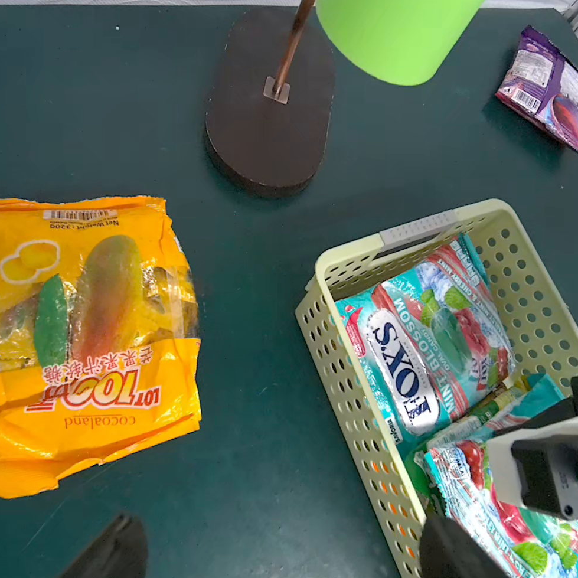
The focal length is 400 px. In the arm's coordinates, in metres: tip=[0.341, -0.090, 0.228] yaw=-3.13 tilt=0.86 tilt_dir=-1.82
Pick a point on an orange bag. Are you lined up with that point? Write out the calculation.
Orange bag: pixel (79, 340)
Where the gripper would land if lowered vertically: (200, 494)
Gap right in the picture ≈ -0.087 m
Gap up in the picture ≈ 0.089 m
Picture right, in the arm's axes = (cos(yaw), sin(yaw)) = (cos(-3.13), sin(-3.13)) = (-1.000, -0.012)
Picture up, in the arm's axes = (-sin(yaw), cos(yaw)) = (0.012, -1.000)
Move = gap right × picture right + gap up × picture up = -0.087 × (-1.000, -0.012) + 0.089 × (0.012, -1.000) = (0.088, -0.088) m
New position = tip + move = (0.341, -0.090) + (0.088, -0.088) = (0.429, -0.178) m
Length of the move = √(0.088² + (-0.088)²) = 0.124 m
Lined up (within 0.02 m)? 0.124 ≥ 0.02, so no
